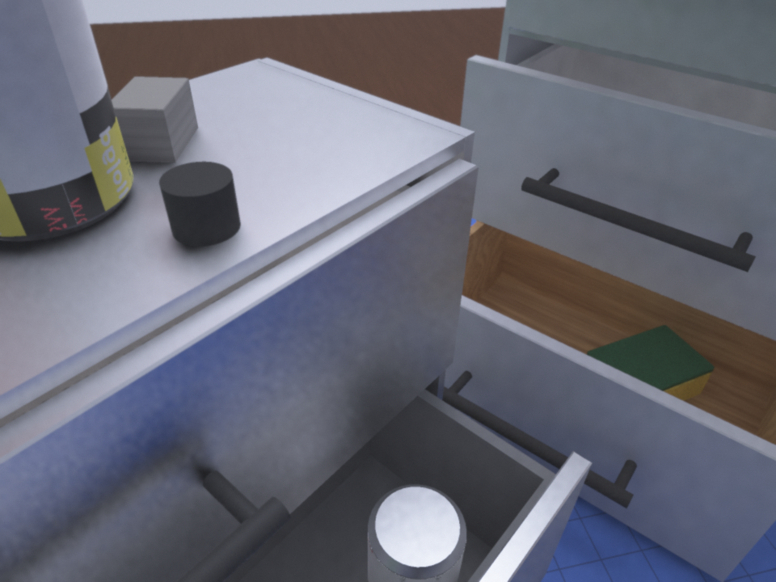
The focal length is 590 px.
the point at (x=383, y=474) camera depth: 48.7 cm
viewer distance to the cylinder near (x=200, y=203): 20.4 cm
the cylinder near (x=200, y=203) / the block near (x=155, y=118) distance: 7.2 cm
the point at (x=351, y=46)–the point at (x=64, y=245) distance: 397.9 cm
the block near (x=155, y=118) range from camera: 25.0 cm
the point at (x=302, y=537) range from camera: 44.4 cm
